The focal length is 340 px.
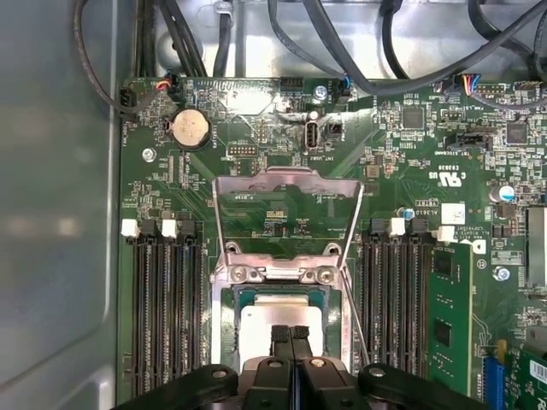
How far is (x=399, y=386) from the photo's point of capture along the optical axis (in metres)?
0.097

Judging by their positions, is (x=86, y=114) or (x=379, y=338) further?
(x=379, y=338)

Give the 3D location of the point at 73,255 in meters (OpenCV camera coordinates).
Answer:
(-0.088, 0.021, 0.150)

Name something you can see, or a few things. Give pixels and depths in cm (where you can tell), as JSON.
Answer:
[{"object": "green board", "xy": [410, 154], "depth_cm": 18.6}, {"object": "round coin battery", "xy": [191, 128], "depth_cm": 18.1}, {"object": "thin metal lever", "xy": [355, 316], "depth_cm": 18.3}, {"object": "cpu cover", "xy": [286, 178]}]

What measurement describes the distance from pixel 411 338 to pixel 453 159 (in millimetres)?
101

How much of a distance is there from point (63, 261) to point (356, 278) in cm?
14.2

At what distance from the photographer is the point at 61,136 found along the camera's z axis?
5.53 inches

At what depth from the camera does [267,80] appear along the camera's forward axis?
18.8 cm

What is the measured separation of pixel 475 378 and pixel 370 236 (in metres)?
0.097

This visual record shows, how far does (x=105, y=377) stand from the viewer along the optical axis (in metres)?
0.179

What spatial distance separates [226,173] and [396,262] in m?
0.103

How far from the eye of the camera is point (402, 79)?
0.634 feet

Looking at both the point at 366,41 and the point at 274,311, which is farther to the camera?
the point at 366,41

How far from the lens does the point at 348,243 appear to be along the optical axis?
181 millimetres

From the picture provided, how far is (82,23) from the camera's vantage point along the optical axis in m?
0.152

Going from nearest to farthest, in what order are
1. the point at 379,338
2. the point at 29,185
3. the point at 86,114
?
the point at 29,185 < the point at 86,114 < the point at 379,338

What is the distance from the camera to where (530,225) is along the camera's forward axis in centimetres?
18.2

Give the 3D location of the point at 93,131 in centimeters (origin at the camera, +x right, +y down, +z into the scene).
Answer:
(-8.7, -3.8, 16.5)
